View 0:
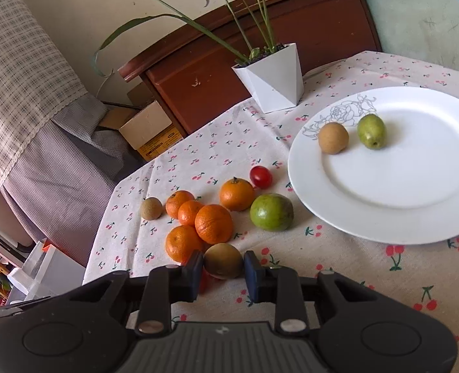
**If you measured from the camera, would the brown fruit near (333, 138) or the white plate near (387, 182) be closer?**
the white plate

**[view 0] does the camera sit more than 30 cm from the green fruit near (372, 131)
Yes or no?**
no

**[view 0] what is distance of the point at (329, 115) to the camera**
roughly 23.9 cm

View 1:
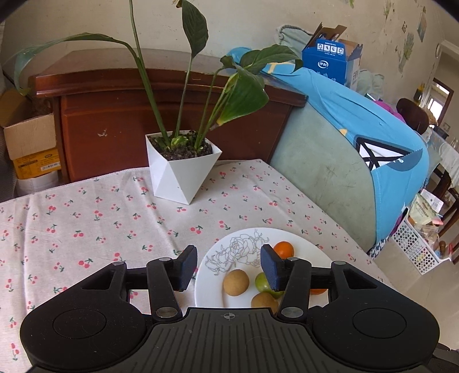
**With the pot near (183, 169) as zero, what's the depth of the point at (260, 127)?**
roughly 15.8 cm

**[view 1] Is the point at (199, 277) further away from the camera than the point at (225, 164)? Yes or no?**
no

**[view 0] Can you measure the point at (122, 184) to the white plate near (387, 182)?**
roughly 42.2 cm

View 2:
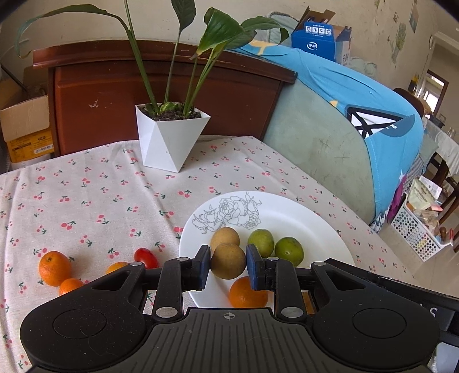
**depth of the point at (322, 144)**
roughly 40.2 cm

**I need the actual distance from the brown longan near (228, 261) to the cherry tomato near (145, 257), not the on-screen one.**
roughly 8.5 cm

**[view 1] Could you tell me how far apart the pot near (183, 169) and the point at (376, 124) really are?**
roughly 34.3 cm

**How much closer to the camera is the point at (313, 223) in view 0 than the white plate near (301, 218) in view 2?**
10.7 cm

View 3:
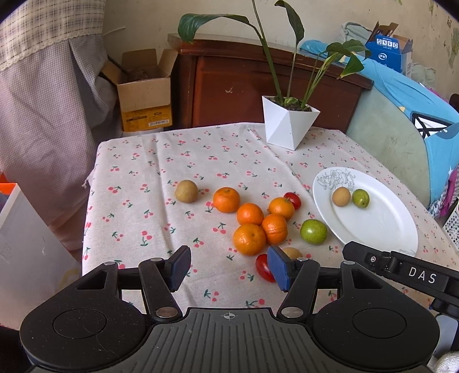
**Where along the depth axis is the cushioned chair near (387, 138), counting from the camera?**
roughly 42.8 cm

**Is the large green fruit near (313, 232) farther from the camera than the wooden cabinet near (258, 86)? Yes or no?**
no

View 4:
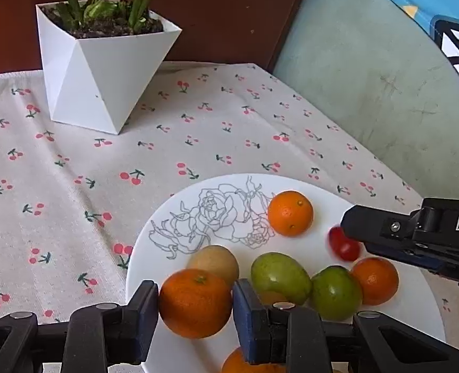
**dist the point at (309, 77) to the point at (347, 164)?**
roughly 16.9 cm

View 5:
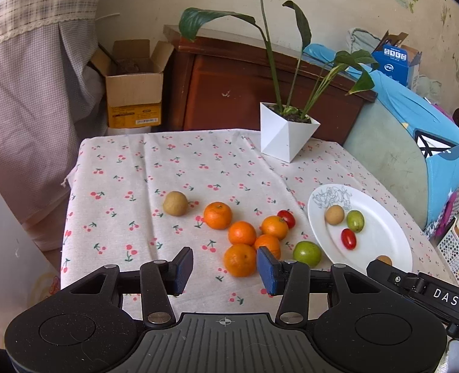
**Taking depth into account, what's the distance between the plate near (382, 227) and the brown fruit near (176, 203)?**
roughly 33.0 cm

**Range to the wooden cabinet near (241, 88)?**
roughly 37.6 cm

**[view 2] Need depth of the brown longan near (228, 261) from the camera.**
roughly 13.0 cm

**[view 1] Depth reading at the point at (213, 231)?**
roughly 29.1 cm

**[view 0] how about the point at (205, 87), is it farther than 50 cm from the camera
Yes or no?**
no

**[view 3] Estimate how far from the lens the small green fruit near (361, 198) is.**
roughly 27.2 cm

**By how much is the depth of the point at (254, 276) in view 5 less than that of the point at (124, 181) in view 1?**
10.1 cm

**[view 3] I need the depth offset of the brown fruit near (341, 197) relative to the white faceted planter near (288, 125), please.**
roughly -7.8 cm

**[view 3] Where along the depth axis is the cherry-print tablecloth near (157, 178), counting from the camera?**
roughly 27.8 cm

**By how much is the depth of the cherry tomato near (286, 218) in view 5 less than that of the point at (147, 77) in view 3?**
30.4 cm

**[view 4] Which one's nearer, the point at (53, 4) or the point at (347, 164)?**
the point at (53, 4)

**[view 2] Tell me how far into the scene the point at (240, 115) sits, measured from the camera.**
roughly 42.3 cm

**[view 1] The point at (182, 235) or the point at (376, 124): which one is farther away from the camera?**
the point at (376, 124)

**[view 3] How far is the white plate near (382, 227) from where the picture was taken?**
roughly 26.5 cm

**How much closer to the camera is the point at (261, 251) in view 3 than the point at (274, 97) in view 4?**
19.9 cm

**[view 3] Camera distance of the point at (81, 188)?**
roughly 41.0 cm

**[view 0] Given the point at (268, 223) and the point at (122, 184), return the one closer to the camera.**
the point at (268, 223)

